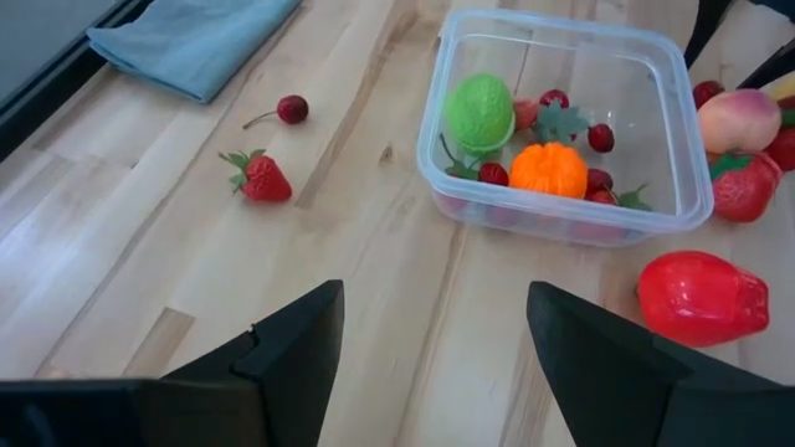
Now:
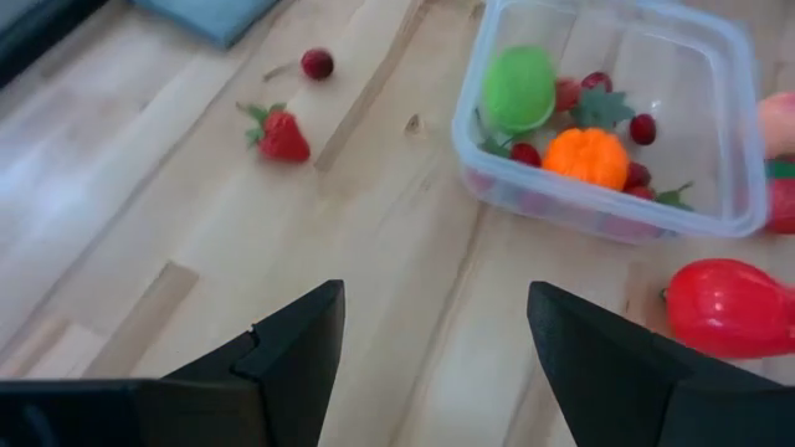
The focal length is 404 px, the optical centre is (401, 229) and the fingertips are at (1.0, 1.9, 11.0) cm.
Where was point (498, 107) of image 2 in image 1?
[462, 132]
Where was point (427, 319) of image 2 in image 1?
[415, 335]
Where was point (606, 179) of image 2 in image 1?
[568, 189]
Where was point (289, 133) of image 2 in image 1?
[269, 176]
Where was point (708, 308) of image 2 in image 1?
[676, 299]
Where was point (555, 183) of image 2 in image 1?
[521, 197]
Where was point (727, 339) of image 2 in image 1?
[695, 326]
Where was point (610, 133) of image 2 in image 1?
[568, 146]
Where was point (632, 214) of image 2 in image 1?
[596, 218]
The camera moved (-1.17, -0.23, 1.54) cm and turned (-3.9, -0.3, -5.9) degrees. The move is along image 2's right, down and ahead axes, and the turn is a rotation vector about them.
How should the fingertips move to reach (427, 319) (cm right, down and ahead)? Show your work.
Same point in image 1: (415, 335)
Lens distortion: small
With the camera's turn undone = (415, 335) rotated by (3.9, 0.3, 5.9) degrees = (407, 307)
Disparity in x = 407 − 427 = -20 px
Pixels from centre = 407 − 401 = 6 px
Depth = (focal length × move right − pixels from centre × move ahead) ÷ disparity = (404 × (-1.17) − 6 × 1.54) ÷ (-20) = (-472.68 − 9.24) ÷ (-20) = -481.92 ÷ (-20) = 24.1 cm
Right of the camera = (x − centre x) × depth ÷ focal length = (427 − 401) × 24.1 ÷ 404 = 1.6 cm
Down from the camera = (y − centre y) × depth ÷ focal length = (319 − 229) × 24.1 ÷ 404 = 5.4 cm
Offset = (right, down, depth) − fingertips = (1.6, 5.4, 24.1) − (1.0, 1.9, 11.0) = (0.6, 3.5, 13.1) cm
If I closed now, would that point be between the fingertips? no
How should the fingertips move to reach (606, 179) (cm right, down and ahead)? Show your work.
Same point in image 1: (568, 189)
Lens distortion: small
With the camera's turn undone = (568, 189) rotated by (3.9, 0.3, 5.9) degrees = (576, 179)
Disparity in x = 576 − 606 = -30 px
Pixels from centre = 576 − 401 = 175 px
Depth = (focal length × move right − pixels from centre × move ahead) ÷ disparity = (404 × (-1.17) − 175 × 1.54) ÷ (-30) = (-472.68 − 269.5) ÷ (-30) = -742.18 ÷ (-30) = 24.7 cm
Right of the camera = (x − centre x) × depth ÷ focal length = (606 − 401) × 24.7 ÷ 404 = 12.5 cm
Down from the camera = (y − centre y) × depth ÷ focal length = (179 − 229) × 24.7 ÷ 404 = -3.1 cm
Offset = (right, down, depth) − fingertips = (12.5, -3.1, 24.7) − (1.0, 1.9, 11.0) = (11.5, -5.0, 13.7) cm
If I closed now, would that point be between the fingertips? no
